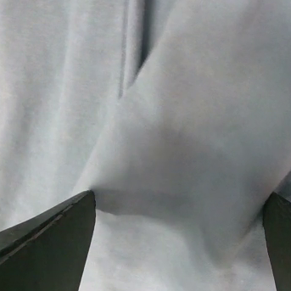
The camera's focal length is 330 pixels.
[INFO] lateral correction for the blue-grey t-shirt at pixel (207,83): right
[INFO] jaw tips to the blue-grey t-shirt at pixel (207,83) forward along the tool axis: 20 mm
